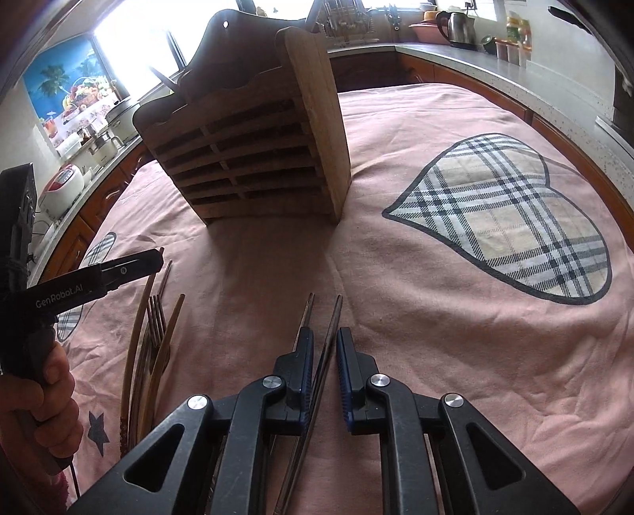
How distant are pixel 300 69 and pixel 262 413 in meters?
0.15

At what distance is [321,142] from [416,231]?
0.09m

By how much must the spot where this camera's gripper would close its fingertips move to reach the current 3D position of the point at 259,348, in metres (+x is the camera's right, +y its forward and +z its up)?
(-0.037, 0.004, -0.008)

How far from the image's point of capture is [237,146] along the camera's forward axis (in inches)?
5.49

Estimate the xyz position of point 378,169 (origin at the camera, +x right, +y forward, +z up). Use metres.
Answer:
(0.051, 0.205, 0.094)

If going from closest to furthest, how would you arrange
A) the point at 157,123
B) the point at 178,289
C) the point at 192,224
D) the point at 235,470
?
the point at 235,470 < the point at 157,123 < the point at 178,289 < the point at 192,224

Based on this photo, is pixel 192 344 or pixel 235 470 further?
pixel 192 344

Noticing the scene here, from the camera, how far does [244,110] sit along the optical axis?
115mm

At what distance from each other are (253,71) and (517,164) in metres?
0.23

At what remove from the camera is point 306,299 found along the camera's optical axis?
0.15 meters

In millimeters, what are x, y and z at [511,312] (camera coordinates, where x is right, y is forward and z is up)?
(104, 103, -22)

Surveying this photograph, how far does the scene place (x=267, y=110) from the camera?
0.11m

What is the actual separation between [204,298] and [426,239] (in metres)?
0.16

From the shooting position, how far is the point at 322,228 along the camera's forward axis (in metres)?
0.18

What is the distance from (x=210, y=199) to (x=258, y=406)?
186 mm

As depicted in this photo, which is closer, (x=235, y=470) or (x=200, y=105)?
(x=235, y=470)

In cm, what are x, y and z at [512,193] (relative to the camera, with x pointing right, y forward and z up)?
(15.5, 14.5, 6.3)

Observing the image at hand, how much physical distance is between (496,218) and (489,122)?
0.19 m

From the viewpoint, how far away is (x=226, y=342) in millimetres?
140

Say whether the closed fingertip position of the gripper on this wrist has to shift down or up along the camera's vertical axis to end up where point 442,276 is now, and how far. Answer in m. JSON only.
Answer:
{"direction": "up", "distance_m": 0.034}

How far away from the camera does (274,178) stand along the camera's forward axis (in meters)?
0.16

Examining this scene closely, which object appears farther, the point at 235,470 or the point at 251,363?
the point at 251,363

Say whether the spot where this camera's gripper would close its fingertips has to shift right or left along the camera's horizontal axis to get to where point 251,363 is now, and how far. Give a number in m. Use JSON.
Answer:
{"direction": "left", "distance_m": 0.042}

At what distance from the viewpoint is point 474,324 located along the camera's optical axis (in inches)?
4.26

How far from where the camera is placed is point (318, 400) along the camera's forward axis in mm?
109

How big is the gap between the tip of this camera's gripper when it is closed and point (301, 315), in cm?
2.0

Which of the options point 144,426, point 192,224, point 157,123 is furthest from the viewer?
point 192,224
